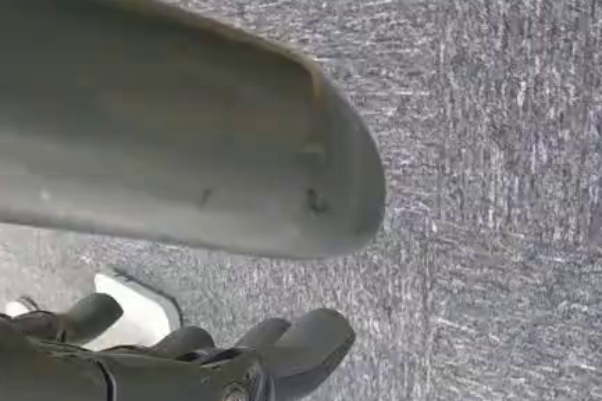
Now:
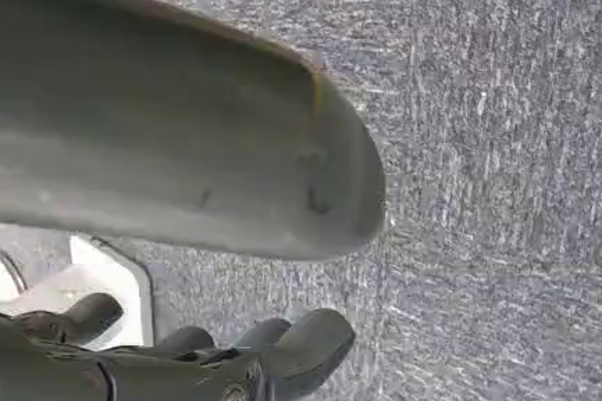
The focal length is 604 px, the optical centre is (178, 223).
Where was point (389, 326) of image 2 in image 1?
[440, 340]
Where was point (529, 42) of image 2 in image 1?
[567, 24]
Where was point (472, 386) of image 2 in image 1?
[537, 398]
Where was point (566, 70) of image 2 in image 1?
out of view
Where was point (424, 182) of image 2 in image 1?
[465, 183]
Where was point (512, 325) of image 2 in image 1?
[577, 327]
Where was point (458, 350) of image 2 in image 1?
[518, 359]
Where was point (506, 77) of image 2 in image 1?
[546, 63]
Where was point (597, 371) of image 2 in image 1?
out of view
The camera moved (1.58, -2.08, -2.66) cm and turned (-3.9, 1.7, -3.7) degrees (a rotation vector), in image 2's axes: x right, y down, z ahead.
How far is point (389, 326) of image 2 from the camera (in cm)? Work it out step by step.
Same point in image 1: (440, 340)
Lens distortion: small
With the camera's turn undone = (440, 340) rotated by (3.9, -1.7, 3.7) degrees = (410, 312)
Shift in x = 410 − 389 = 21 px
Pixels from centre = 410 − 178 = 232 px
Depth = (focal length × move right − pixels from centre × move ahead) / shift = (604 × 1.58 − 232 × (-2.66)) / 21 = (954.32 − (-617.12)) / 21 = 1571.44 / 21 = 74.8 cm
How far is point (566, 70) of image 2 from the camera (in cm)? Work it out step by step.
Same point in image 1: out of view, so can't triangulate
Estimated depth ≈ 50.9 cm
